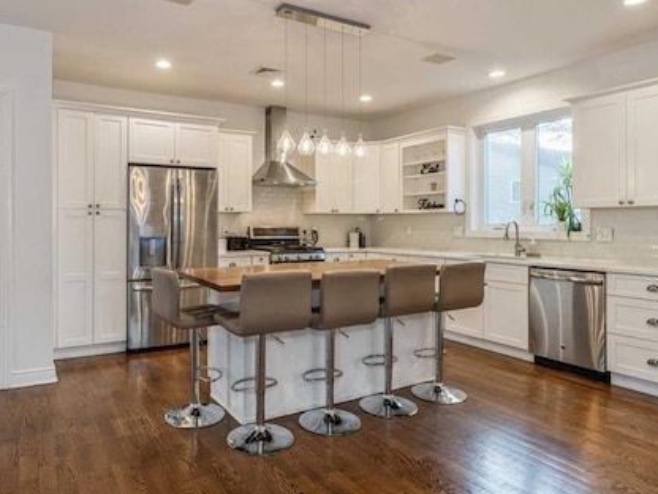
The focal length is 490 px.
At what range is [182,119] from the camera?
507 cm

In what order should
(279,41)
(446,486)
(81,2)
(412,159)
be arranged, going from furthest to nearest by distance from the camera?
(412,159) > (279,41) > (81,2) > (446,486)

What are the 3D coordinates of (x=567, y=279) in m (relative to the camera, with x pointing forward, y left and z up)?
(4.45, -2.00, -0.26)

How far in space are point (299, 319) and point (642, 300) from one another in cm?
278

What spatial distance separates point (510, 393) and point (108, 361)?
11.4 ft

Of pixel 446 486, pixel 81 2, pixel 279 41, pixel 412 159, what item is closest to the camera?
pixel 446 486

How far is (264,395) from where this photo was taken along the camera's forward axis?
3078 millimetres

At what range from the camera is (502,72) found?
201 inches

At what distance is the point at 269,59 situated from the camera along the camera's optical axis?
4.47 metres

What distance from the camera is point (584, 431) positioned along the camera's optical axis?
3.32m

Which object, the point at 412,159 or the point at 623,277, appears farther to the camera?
the point at 412,159

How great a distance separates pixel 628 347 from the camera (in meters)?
4.13

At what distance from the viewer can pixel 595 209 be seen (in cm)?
483

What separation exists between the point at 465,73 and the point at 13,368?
495 cm

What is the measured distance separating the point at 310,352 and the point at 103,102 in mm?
3767

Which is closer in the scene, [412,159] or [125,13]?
[125,13]

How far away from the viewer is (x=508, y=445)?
3065 mm

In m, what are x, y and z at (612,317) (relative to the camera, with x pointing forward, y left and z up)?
(4.21, -2.22, -0.55)

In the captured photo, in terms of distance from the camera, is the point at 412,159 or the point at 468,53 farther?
the point at 412,159

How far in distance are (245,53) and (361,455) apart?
336cm

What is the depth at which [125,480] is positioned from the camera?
96.1 inches

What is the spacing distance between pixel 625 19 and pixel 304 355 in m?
3.47

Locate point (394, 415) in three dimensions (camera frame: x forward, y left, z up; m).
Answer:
(3.43, -0.42, -1.13)
